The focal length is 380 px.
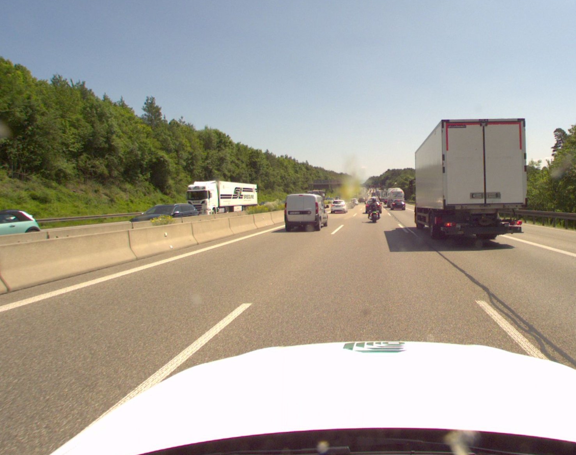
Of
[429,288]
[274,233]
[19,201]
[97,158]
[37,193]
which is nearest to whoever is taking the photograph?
[429,288]

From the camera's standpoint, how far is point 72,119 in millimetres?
52653

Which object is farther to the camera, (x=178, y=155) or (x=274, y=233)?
(x=178, y=155)

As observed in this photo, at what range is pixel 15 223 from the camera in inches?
704

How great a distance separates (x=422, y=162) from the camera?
1533 cm

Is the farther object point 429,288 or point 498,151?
point 498,151

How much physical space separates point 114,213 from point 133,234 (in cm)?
4019

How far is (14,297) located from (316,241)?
8.72 meters

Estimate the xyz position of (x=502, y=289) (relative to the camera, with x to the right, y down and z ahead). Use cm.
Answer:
(352, 103, 568)

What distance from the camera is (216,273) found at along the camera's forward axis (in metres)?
8.78

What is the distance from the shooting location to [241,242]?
14.9m

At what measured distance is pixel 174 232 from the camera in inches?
532

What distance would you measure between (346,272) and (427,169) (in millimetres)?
7957

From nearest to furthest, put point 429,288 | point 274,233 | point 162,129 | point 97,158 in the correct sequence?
point 429,288, point 274,233, point 97,158, point 162,129

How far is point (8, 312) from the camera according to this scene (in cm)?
655

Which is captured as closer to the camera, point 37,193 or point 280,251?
point 280,251

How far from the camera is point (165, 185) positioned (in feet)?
222

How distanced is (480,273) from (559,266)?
1998 mm

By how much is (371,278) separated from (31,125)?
51205mm

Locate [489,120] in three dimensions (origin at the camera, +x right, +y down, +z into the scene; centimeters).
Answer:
(598, -312, 1003)

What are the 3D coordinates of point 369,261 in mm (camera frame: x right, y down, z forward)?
(2065, 829, 9186)

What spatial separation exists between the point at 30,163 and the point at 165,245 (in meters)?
41.2

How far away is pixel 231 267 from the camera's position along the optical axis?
9320mm
